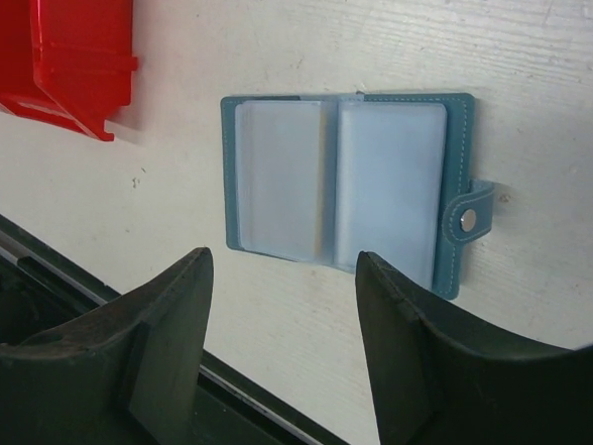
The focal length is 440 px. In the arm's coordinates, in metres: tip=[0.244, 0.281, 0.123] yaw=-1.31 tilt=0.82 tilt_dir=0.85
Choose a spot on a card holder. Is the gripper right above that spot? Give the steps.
Card holder: at (346, 164)
Spot straight below the gripper: (385, 202)
Error right in the picture ≈ -0.025 m
Error up in the picture ≈ 0.019 m
Picture right, in the arm's axes = (cos(yaw), sin(yaw)) = (cos(-1.31), sin(-1.31)) = (0.258, -0.966)
Picture up, in the arm's axes = (-sin(yaw), cos(yaw)) = (0.966, 0.258)
Move = error right × picture right + error up × picture up = -0.025 × (0.258, -0.966) + 0.019 × (0.966, 0.258) = (0.012, 0.029) m
New position = tip + move = (0.244, 0.281) + (0.012, 0.029) = (0.256, 0.310) m
Length of the move = √(0.012² + 0.029²) = 0.031 m
Lined up (within 0.02 m)? 0.031 ≥ 0.02, so no
